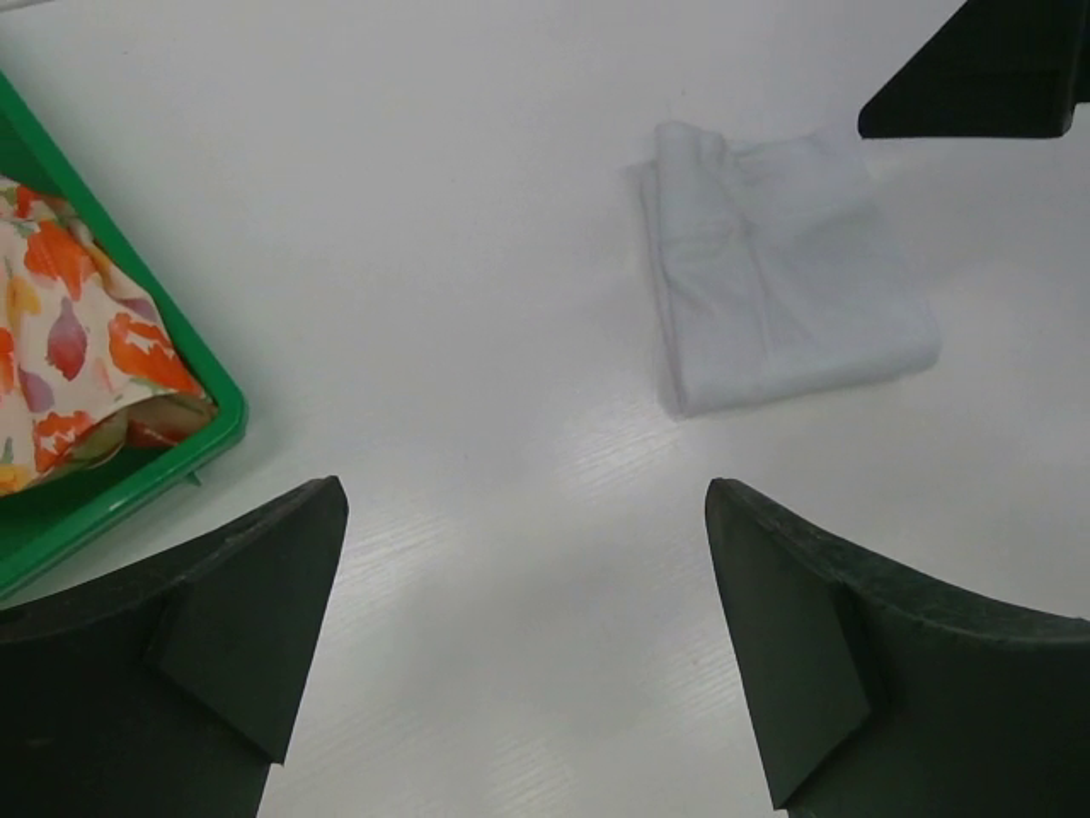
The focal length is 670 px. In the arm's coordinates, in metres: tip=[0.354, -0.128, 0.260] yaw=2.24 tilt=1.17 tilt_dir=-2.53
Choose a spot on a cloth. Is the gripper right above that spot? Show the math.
Cloth: pixel (785, 290)
Going straight down, the gripper lands at: (487, 564)
Gap right in the picture ≈ 0.198 m
Gap up in the picture ≈ 0.180 m
Picture right, in the arm's axes = (cos(yaw), sin(yaw)) = (cos(2.24), sin(2.24)) = (-0.620, 0.784)
Picture up, in the arm's axes = (-sin(yaw), cos(yaw)) = (-0.784, -0.620)
Move = gap right × picture right + gap up × picture up = 0.198 × (-0.620, 0.784) + 0.180 × (-0.784, -0.620) = (-0.264, 0.044) m
Goal = tip + move = (0.354, -0.128) + (-0.264, 0.044) = (0.090, -0.084) m
Distance to move = √((-0.264)² + 0.044²) = 0.268 m
Lined up (within 0.02 m)? 0.268 ≥ 0.02, so no
